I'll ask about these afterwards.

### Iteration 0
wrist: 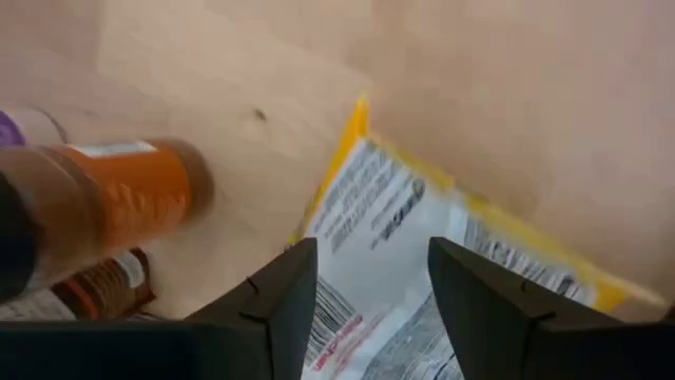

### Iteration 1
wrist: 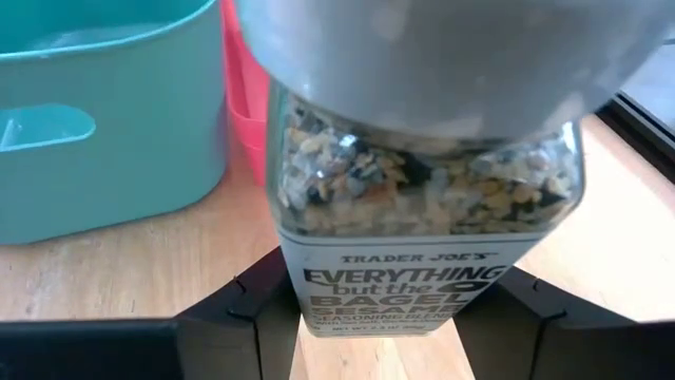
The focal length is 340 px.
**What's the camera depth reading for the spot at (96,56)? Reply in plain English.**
I'd say 4.6 in.

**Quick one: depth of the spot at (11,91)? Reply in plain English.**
About 4.6 in.

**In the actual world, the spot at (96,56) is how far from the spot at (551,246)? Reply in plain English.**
Around 10.1 in, point to point.

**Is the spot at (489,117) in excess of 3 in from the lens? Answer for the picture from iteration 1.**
No

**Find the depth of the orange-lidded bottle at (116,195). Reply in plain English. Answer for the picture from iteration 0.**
Around 4.7 in.

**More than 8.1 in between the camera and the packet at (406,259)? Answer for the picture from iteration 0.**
No

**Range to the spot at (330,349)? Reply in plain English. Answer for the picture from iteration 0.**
Close to 5.1 in.

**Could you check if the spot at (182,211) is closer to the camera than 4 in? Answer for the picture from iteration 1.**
No

